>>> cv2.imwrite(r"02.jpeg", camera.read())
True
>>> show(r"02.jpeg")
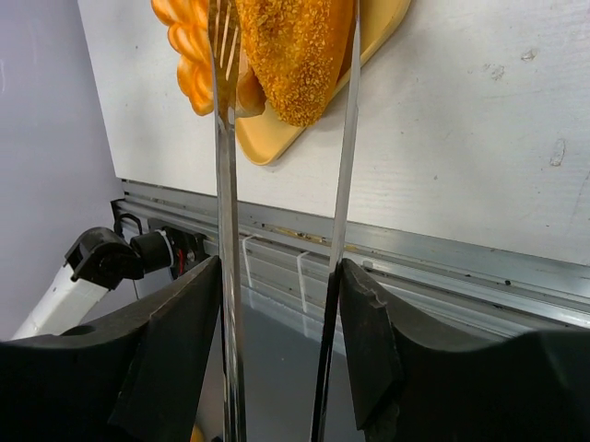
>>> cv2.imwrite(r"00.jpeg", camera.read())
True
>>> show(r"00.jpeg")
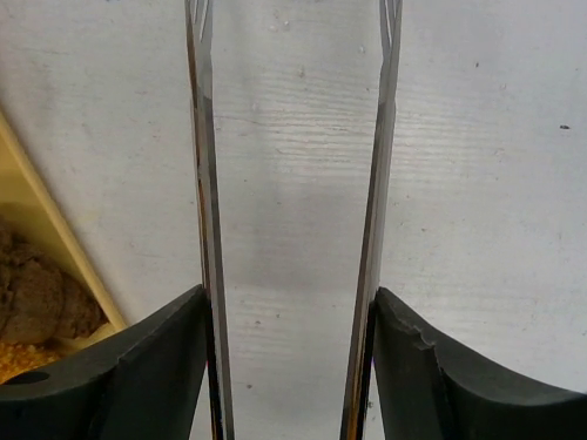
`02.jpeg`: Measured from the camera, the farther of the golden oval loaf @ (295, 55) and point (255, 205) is point (255, 205).
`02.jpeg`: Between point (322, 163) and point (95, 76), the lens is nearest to point (322, 163).
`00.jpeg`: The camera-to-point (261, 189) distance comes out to 22.8 cm.
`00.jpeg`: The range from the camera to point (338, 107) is 22.3 cm.
